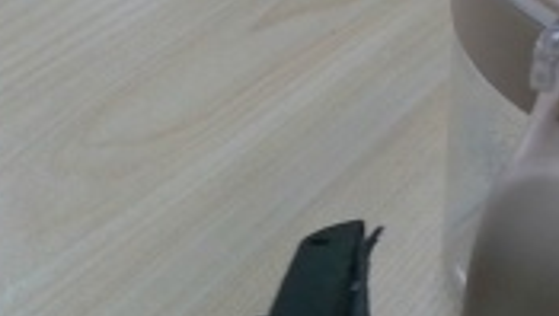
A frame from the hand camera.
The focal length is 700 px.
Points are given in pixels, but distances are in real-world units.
Operator: Please give distance of the spot at x=100, y=173 from the spot at x=317, y=75. Tell me briefly.
Robot: About 7 cm apart.
Operator: Please give distance of the spot at x=490, y=253 from the spot at x=190, y=298. Tell me briefly.
Robot: About 11 cm apart.
Operator: Please give distance of the spot at x=30, y=135 from the spot at x=308, y=7. Tell me briefly.
Robot: About 10 cm apart.
